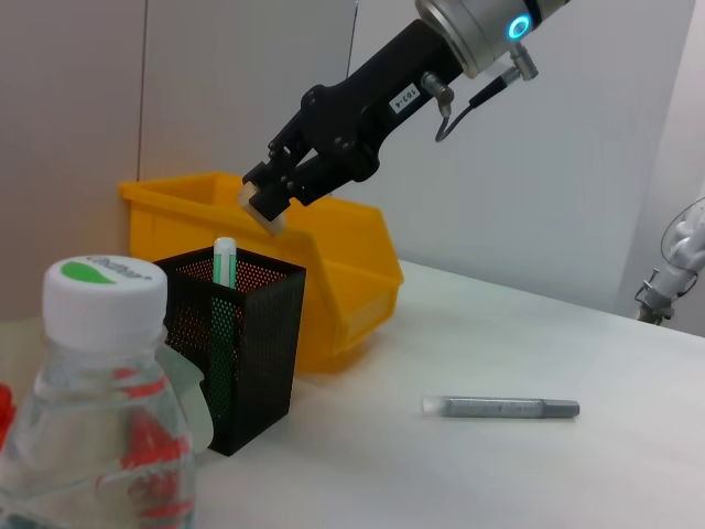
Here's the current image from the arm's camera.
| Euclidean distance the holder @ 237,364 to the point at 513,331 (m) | 0.396 |
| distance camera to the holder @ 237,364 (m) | 0.399 |
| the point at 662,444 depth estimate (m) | 0.518 |
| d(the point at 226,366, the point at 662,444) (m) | 0.343 |
